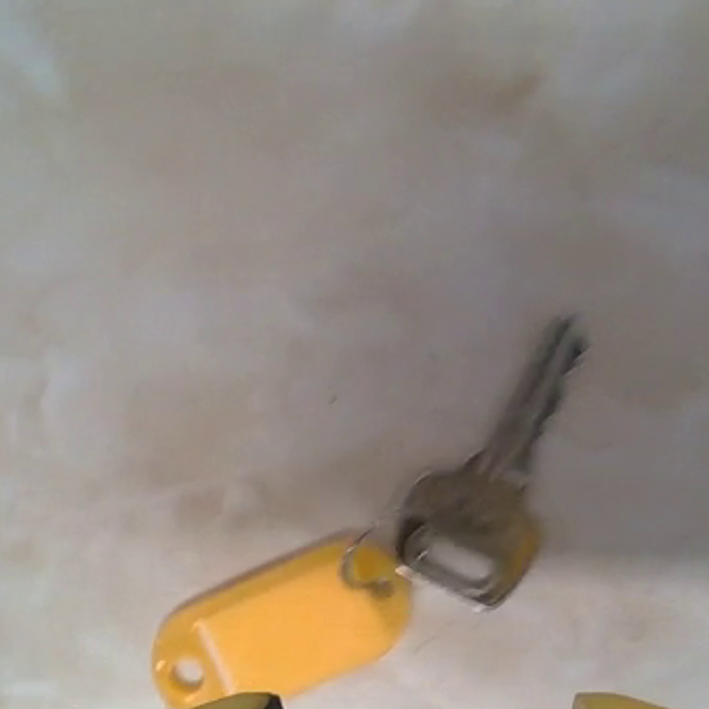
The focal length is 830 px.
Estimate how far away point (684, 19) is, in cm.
14.2
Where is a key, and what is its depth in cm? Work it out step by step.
Location: (474, 518)
Edges: (439, 587), (573, 320)
Size in the image = sqrt((573 - 439)^2 + (587 - 320)^2) = 299 px
True size: about 5.2 cm
Depth = focal length * true size / size in the image = 830 * 5.2 / 299 = 14.4 cm
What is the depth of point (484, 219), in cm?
14.4
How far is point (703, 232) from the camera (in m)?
0.142
